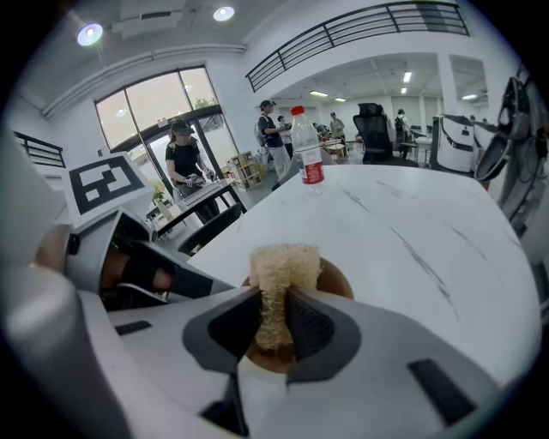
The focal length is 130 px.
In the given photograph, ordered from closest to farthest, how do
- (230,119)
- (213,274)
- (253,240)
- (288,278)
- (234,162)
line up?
(288,278)
(213,274)
(253,240)
(234,162)
(230,119)

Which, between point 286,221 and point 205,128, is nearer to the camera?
point 286,221

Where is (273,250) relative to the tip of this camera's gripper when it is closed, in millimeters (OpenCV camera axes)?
(4, -28, 6)

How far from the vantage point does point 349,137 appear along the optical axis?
13.212 ft

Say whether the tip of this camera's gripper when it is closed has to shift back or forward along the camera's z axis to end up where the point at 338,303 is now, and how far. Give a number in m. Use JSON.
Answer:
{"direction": "back", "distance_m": 0.039}

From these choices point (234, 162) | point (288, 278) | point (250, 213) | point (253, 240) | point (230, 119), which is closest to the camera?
point (288, 278)

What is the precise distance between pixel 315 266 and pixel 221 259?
0.718ft

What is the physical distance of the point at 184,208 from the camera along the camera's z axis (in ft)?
2.832

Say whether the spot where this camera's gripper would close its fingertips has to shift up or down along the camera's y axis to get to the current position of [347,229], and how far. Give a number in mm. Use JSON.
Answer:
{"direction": "up", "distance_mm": 40}

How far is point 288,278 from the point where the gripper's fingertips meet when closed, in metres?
0.018

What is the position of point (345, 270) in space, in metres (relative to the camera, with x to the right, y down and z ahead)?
(0.095, 0.067, 0.162)

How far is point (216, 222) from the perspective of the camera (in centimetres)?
67.8

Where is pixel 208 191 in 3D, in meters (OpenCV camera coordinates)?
(-0.573, -0.259, 1.006)

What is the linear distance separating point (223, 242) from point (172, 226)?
2.480ft

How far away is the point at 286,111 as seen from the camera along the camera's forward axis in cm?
416.9

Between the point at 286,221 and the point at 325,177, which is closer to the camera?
the point at 286,221

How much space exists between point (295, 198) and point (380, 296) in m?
0.306

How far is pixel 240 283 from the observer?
0.199 meters

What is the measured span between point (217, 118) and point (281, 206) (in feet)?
15.535

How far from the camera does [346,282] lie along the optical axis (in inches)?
4.49

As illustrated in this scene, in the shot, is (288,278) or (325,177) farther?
(325,177)

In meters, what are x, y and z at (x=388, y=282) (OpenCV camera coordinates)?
(0.140, 0.076, 0.124)

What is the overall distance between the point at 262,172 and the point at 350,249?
362.0 centimetres

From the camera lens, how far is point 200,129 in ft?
9.980

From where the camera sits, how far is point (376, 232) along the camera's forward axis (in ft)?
0.617

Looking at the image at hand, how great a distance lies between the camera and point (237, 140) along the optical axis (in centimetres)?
365.6

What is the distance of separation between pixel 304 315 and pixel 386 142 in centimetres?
200.2
